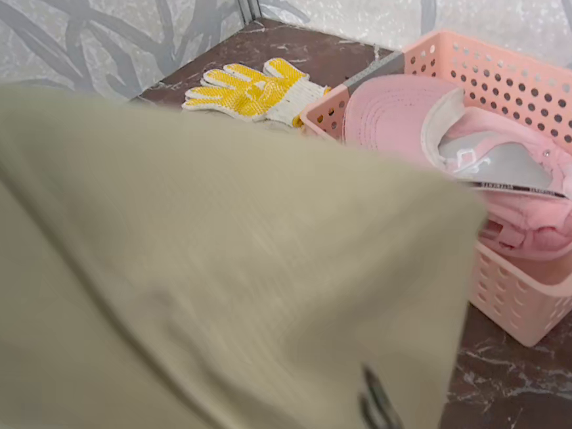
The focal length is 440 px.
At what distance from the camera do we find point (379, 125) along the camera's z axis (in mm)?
400

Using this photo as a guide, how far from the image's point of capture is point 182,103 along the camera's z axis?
0.70m

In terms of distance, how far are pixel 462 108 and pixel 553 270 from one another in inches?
7.01

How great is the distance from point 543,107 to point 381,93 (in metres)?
0.17

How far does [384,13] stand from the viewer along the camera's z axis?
2.220 ft

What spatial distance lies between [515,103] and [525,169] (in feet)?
0.35

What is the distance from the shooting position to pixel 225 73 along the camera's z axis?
70.0cm

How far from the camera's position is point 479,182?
0.37 meters

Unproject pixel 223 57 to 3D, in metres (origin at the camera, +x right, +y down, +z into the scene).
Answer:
(-0.102, -0.248, 0.776)

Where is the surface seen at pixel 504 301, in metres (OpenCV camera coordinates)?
(0.161, 0.060, 0.310)

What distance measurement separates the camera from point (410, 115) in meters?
0.41

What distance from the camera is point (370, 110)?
401 millimetres

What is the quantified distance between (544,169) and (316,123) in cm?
22.4

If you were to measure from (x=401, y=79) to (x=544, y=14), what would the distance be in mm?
240

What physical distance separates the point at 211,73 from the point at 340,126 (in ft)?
1.02

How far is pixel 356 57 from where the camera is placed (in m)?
0.67

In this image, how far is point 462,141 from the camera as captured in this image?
420 mm

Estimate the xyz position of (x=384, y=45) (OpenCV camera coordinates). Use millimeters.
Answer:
(157, -245, 692)
